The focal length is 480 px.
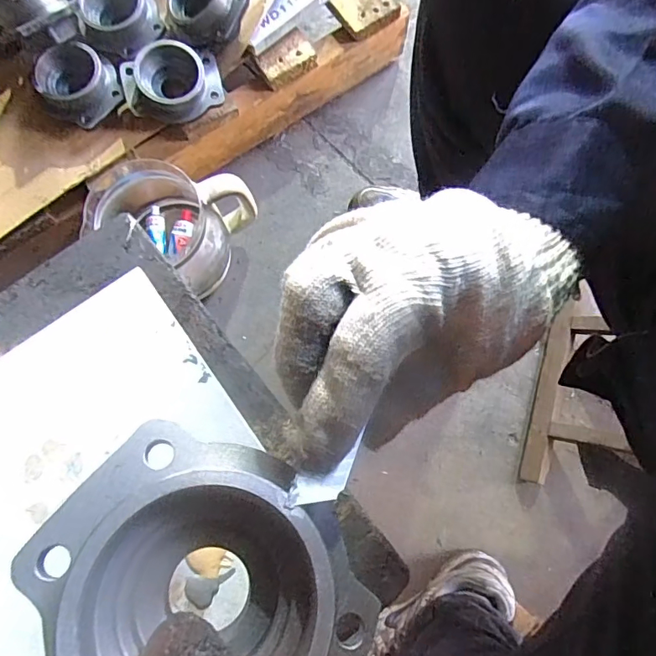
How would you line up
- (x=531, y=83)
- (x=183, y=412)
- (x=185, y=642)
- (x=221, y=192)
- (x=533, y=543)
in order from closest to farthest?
(x=185, y=642)
(x=531, y=83)
(x=183, y=412)
(x=221, y=192)
(x=533, y=543)

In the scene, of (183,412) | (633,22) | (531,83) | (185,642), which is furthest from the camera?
(183,412)

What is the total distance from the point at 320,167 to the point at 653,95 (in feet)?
2.040

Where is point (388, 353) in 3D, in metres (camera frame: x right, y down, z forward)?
(0.020, 0.008, 0.160)

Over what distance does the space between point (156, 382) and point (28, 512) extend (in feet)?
0.484

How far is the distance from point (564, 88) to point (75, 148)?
2.047 ft

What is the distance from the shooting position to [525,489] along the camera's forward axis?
2.230ft

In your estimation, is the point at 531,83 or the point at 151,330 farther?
the point at 151,330

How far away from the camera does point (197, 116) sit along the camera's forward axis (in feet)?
2.139

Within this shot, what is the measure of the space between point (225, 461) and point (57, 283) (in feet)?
1.140

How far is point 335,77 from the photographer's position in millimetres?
765

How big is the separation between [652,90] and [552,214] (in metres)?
0.068

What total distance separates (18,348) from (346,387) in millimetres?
393

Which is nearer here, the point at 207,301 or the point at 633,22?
the point at 633,22

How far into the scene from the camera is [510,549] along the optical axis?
66.9cm

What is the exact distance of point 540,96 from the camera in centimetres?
23.3

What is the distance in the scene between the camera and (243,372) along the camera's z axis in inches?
17.48

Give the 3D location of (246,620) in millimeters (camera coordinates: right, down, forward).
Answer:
(-31, 111, 183)

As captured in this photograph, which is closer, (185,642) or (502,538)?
(185,642)

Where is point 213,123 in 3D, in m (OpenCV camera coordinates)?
(-0.162, -0.288, 0.683)

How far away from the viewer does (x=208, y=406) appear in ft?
1.393

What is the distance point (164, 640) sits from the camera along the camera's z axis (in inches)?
6.11

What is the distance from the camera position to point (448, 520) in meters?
0.679
